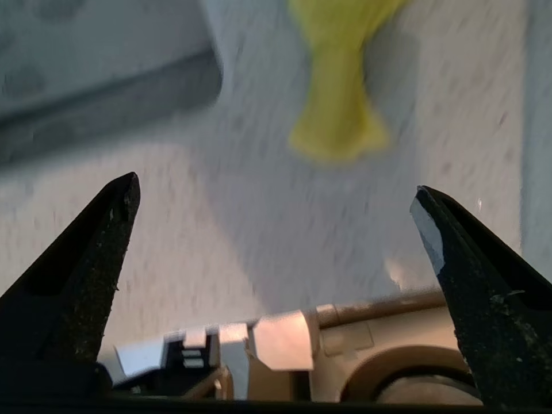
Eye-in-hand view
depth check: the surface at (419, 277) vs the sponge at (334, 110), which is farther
surface at (419, 277)
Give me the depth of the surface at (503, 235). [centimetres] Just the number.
16.3
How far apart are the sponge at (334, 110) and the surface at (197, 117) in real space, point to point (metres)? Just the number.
0.056
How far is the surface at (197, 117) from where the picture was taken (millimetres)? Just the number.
143
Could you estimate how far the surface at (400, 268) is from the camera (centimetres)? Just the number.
17.0
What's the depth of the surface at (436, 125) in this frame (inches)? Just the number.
5.7
